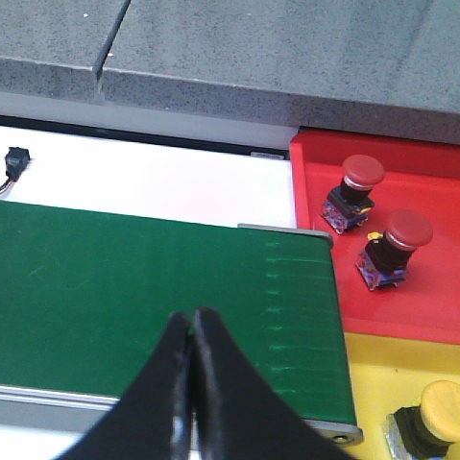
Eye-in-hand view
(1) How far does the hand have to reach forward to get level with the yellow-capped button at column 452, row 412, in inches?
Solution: 5 in
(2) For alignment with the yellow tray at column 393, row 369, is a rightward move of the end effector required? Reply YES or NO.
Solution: YES
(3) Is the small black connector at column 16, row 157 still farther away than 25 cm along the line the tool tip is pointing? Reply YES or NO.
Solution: YES
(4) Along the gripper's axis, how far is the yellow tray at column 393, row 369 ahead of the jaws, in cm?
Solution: 22 cm
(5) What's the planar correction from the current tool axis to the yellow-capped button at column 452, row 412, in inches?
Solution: right 6 in, then down 6 in
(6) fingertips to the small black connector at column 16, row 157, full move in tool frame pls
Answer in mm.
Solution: left 186 mm, then down 46 mm, then forward 404 mm
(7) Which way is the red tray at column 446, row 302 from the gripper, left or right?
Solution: right
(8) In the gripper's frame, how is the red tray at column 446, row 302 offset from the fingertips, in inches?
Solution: right 9 in, then down 6 in, then forward 11 in
